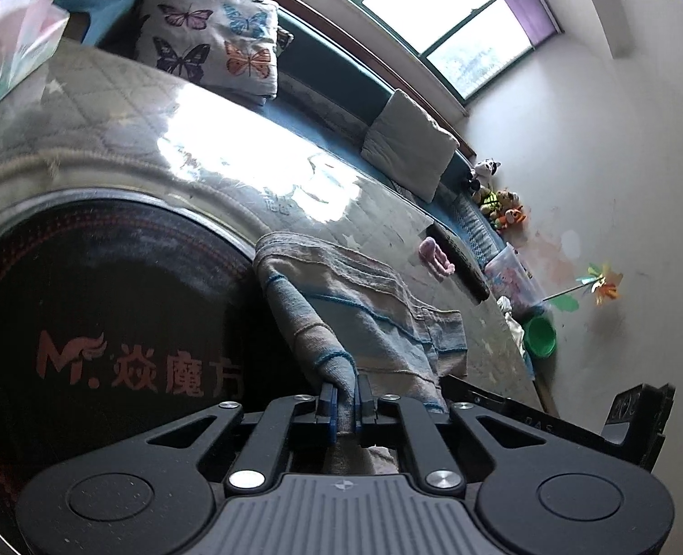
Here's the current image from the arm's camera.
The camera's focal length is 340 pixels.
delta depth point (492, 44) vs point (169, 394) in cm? Something like 204.9 cm.
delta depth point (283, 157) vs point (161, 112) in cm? Something like 10.4 cm.
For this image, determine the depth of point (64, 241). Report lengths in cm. Estimated at 13.8 cm.
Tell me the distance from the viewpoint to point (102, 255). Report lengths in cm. 15.3 cm or so.
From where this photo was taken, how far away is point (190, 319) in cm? Its depth is about 17.4 cm.
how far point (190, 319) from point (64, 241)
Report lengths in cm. It comes to 8.9 cm.
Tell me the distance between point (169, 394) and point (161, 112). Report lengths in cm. Estimated: 25.6 cm.
